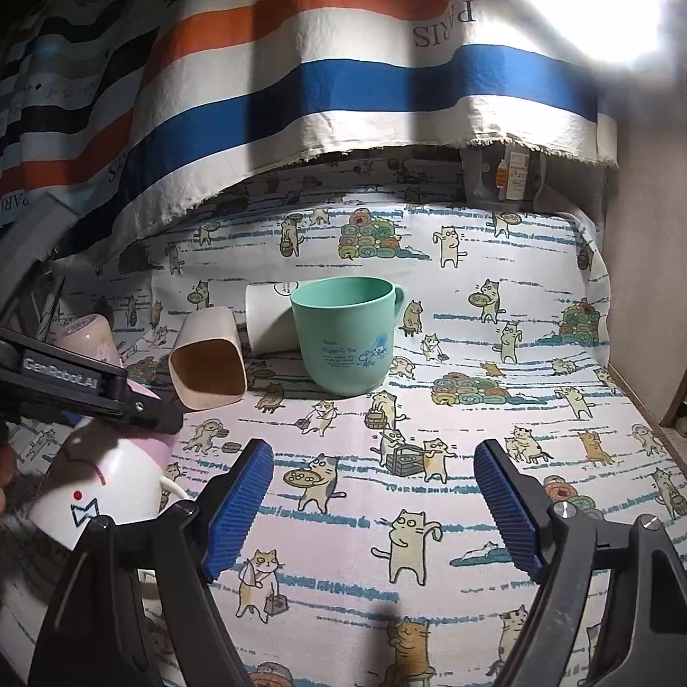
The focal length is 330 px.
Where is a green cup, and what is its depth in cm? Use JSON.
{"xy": [346, 318], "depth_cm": 24.2}
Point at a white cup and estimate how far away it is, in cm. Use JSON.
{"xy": [269, 321], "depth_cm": 31.7}
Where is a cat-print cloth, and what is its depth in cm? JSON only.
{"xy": [372, 571], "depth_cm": 14.9}
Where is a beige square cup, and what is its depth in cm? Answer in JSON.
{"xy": [205, 361], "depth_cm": 31.6}
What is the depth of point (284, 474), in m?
0.210
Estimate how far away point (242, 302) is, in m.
0.417
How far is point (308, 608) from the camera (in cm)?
12.7
